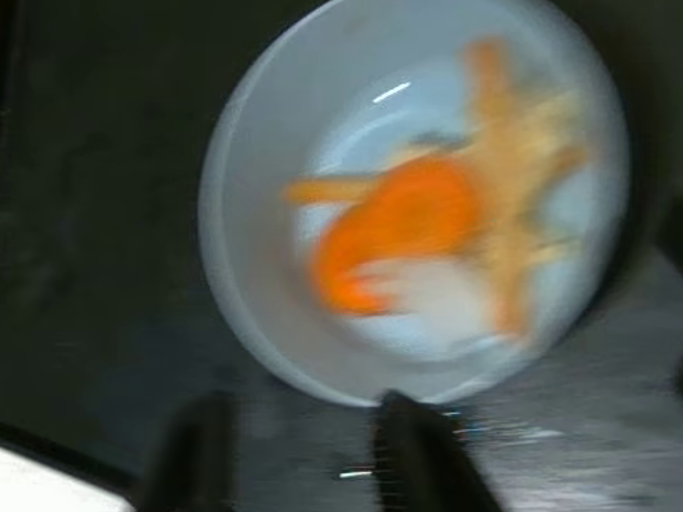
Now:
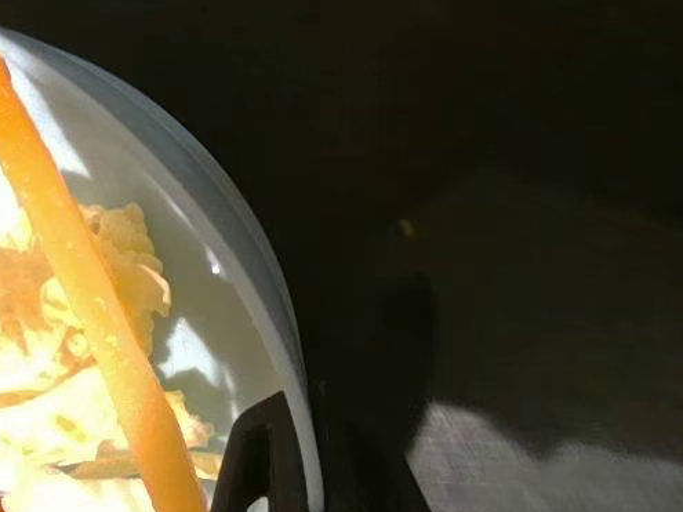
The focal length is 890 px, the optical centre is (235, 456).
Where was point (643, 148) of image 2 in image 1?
out of view
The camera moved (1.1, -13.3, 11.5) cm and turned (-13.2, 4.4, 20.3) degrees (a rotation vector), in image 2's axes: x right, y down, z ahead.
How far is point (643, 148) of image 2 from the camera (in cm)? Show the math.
In image 1: out of view, so can't triangulate
Depth ≈ 13.7 cm
